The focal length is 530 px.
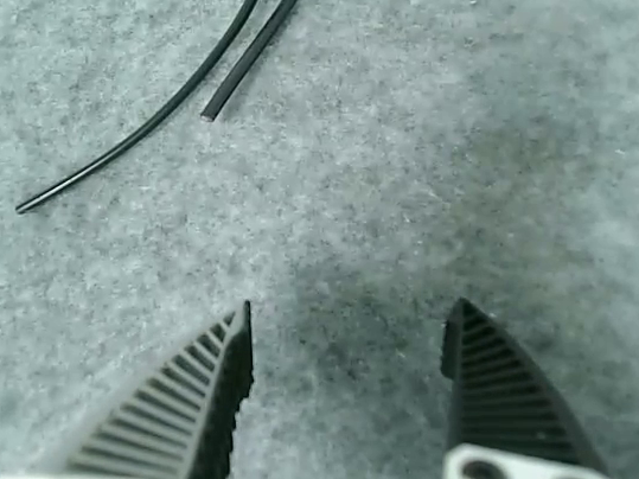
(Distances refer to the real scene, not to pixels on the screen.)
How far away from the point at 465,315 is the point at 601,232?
5.7cm

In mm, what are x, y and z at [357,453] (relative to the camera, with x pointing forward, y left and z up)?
(144, -10, -57)

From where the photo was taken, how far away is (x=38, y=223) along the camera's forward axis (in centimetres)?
17.4

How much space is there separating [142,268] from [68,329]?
0.029 metres

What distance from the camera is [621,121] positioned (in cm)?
15.6

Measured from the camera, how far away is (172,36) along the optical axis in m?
0.185

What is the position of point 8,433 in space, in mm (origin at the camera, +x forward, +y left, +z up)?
(158, 92, -57)

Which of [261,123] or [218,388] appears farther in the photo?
[261,123]

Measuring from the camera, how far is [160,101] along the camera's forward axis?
179mm

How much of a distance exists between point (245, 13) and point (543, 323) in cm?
13.2

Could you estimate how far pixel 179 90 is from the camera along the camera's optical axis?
0.573ft

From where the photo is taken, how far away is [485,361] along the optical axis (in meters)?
0.106

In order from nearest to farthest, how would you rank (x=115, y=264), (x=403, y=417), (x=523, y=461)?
(x=523, y=461)
(x=403, y=417)
(x=115, y=264)

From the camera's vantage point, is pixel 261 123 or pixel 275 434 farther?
pixel 261 123

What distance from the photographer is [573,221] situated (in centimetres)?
15.1

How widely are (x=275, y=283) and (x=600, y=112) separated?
4.23 inches

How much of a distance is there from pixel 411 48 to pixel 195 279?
3.94 inches

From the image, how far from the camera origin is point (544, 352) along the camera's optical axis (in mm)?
144

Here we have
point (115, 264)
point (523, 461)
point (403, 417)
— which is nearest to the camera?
point (523, 461)

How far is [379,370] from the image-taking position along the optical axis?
0.486ft

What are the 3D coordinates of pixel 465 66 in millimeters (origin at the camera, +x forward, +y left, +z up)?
(166, -45, 54)

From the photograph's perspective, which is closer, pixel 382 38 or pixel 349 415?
pixel 349 415

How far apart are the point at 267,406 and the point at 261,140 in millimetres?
81
